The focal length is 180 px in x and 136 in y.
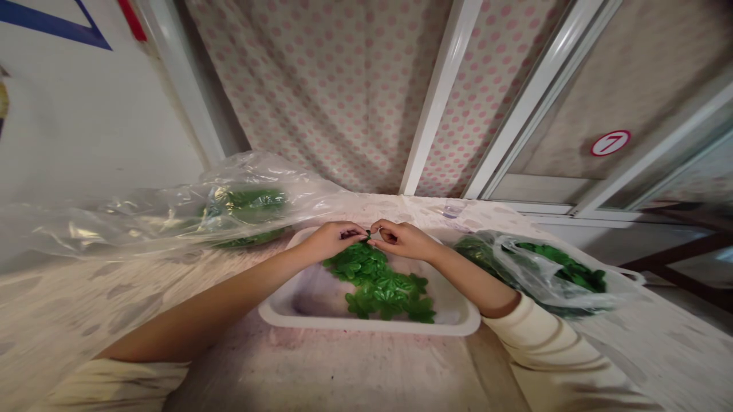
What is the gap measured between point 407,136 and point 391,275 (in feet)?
2.173

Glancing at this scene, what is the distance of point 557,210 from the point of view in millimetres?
863

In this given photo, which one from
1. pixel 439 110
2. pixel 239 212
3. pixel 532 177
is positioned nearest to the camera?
pixel 239 212

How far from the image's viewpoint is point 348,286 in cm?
31.3

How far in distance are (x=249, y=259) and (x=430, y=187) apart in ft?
2.615

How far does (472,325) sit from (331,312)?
0.191m

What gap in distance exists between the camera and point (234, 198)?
311 mm

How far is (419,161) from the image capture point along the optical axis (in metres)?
0.666

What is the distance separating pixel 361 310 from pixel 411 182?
0.605 m

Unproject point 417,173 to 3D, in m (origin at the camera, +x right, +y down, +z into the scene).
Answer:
(0.226, -0.171, 0.703)

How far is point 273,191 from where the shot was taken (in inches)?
13.31

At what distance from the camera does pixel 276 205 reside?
32.8 cm

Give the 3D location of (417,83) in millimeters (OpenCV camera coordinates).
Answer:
(192, -539, 594)

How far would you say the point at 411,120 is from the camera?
66.9cm

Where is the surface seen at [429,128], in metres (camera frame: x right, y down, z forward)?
(0.233, -0.344, 0.597)

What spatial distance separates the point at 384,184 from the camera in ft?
2.874

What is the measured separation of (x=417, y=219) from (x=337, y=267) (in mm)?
329

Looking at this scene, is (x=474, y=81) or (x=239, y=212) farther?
(x=474, y=81)

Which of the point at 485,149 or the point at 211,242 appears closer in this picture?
the point at 211,242

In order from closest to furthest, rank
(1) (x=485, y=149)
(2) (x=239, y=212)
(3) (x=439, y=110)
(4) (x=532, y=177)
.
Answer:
(2) (x=239, y=212) < (3) (x=439, y=110) < (1) (x=485, y=149) < (4) (x=532, y=177)

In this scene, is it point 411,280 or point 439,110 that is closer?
point 411,280

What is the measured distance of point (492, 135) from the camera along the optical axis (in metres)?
0.688

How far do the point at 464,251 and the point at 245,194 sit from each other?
17.05 inches
